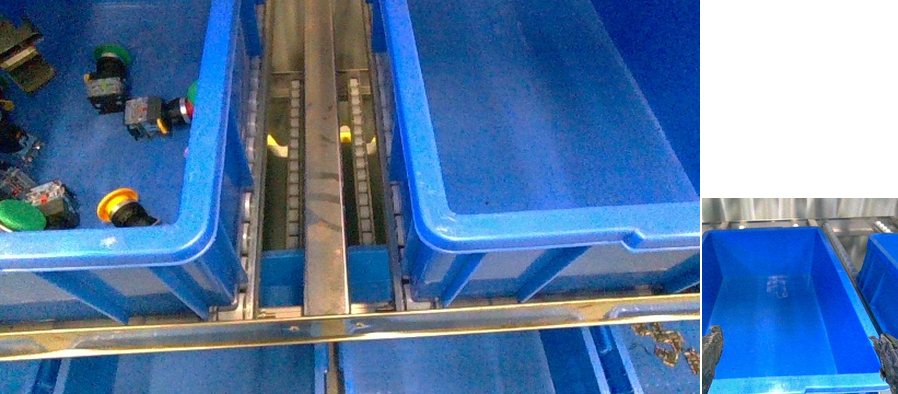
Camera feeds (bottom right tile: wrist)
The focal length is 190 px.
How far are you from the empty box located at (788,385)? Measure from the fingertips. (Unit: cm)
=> 14.6
